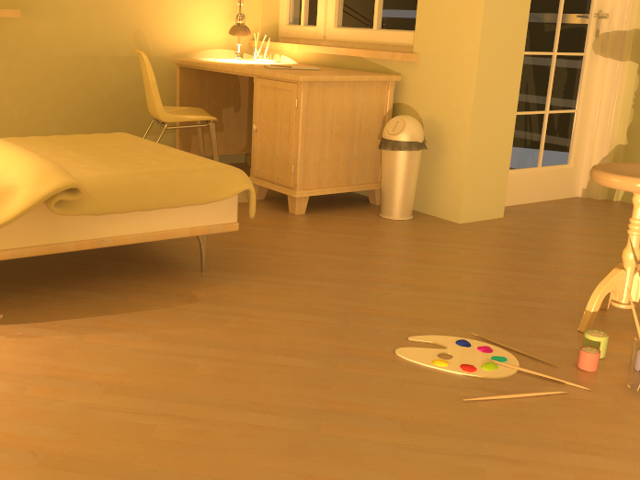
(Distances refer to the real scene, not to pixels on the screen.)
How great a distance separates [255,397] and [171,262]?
4.21 feet

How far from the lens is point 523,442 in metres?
2.05

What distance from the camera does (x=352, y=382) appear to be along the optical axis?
91.8 inches

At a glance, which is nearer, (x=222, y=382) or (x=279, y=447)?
(x=279, y=447)

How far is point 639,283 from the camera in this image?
9.41 feet

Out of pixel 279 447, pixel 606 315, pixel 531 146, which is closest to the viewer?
pixel 279 447

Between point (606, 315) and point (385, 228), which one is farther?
point (385, 228)

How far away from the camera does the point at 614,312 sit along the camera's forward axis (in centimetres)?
308

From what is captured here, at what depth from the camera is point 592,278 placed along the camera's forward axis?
3.49m

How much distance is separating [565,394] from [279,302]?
1059 mm

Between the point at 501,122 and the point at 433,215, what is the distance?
596mm

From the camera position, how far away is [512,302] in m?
3.12

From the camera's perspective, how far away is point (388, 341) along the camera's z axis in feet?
8.70

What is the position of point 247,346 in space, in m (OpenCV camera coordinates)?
(-0.23, 0.33, 2.54)

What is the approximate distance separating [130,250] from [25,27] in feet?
6.36

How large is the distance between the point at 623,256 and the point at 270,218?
187 centimetres

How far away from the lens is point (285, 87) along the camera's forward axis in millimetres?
4240

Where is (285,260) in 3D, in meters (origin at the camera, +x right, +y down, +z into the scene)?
(-0.15, 0.09, 3.48)

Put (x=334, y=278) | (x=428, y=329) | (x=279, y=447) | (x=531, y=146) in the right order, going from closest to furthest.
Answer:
(x=279, y=447), (x=428, y=329), (x=334, y=278), (x=531, y=146)

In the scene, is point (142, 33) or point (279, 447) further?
point (142, 33)

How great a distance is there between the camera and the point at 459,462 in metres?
1.94

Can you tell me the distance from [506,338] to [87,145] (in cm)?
193

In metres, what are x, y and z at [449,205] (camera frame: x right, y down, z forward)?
(0.68, -0.18, 4.37)
